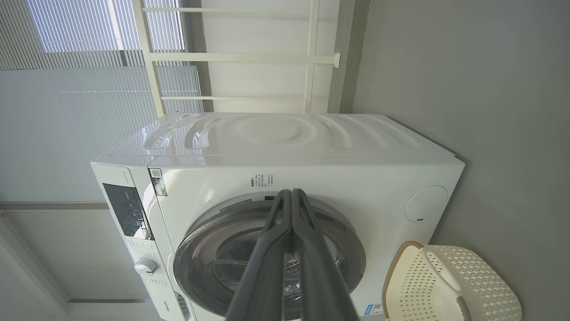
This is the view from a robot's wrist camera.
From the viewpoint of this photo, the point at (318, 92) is 108.7 cm away.
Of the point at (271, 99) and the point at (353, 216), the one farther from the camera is the point at (271, 99).
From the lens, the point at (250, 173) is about 41.8 cm away.
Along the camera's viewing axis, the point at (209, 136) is 51.7 cm out.
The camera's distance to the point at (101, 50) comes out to 93.1 cm.
